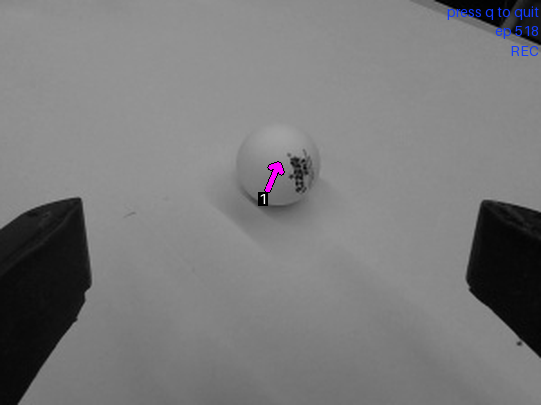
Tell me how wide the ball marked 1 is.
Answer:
3.8 centimetres
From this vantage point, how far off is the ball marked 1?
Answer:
16.9 centimetres
